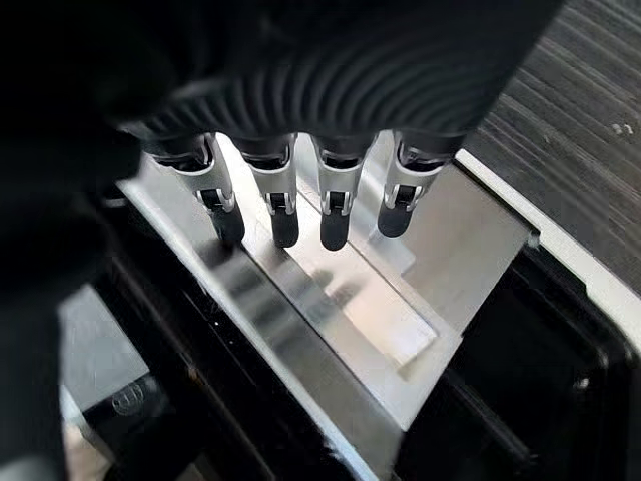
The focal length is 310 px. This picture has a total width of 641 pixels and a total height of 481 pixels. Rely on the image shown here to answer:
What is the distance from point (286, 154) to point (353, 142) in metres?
0.025

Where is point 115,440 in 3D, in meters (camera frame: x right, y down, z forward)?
(-0.089, 0.086, 0.148)

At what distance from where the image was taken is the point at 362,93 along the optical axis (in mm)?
62

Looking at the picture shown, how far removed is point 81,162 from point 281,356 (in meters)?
0.104

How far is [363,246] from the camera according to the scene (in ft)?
0.598

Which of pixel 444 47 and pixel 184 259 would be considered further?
pixel 184 259

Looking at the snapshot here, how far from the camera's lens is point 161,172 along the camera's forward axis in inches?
6.34

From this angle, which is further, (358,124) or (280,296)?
(280,296)

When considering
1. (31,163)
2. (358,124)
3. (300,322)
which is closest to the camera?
(31,163)

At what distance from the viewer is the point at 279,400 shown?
160 millimetres

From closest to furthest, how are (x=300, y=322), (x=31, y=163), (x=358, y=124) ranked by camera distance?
1. (x=31, y=163)
2. (x=358, y=124)
3. (x=300, y=322)

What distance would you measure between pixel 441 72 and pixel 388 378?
0.125 m

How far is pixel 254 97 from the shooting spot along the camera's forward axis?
62mm

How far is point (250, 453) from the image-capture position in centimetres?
14.8

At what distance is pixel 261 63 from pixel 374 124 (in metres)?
0.028

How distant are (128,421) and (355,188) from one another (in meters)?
0.154

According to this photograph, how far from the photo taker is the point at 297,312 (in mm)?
152

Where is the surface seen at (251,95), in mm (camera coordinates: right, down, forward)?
(-10, -31, 61)

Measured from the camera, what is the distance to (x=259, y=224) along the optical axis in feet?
0.574

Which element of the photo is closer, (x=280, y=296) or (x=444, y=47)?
(x=444, y=47)

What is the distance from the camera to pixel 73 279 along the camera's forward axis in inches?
2.84

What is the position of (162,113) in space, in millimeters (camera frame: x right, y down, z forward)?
(-29, -29, 65)

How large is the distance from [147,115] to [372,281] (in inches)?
5.25
